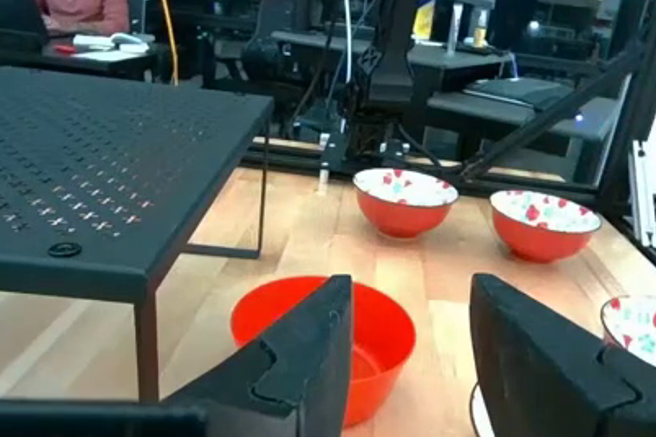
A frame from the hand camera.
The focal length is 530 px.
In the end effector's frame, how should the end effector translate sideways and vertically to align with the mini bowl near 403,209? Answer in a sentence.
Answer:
To line the gripper up with the mini bowl near 403,209 in its own frame, it should move 3.9 cm to the right and 13.6 cm down.
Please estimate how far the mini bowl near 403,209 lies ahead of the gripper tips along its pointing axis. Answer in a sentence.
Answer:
The axial distance from the jaws to the mini bowl near 403,209 is 42.4 cm.
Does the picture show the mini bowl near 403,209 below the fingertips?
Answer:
No.
